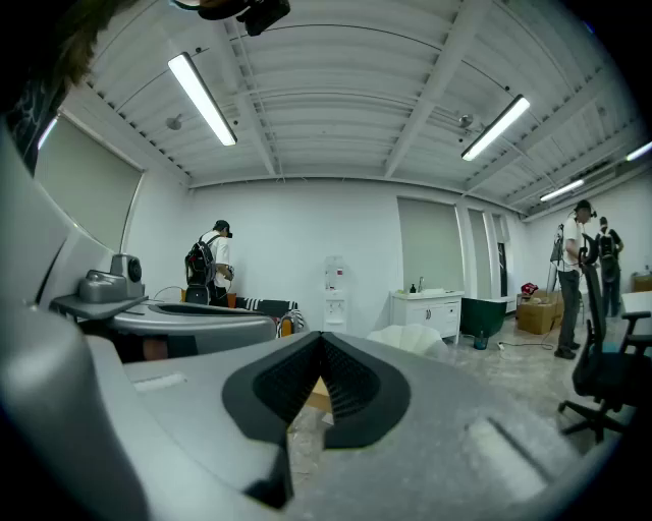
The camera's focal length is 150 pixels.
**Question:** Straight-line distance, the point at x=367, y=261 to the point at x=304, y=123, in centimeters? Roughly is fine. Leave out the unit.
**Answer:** 206

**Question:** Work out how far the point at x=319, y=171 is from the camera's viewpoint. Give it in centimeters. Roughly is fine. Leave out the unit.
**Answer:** 227

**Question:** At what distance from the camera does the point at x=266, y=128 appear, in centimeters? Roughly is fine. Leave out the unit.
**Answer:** 156

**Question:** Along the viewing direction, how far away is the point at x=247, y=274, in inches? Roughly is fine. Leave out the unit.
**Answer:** 88

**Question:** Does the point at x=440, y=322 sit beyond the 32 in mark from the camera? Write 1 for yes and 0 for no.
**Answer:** 1

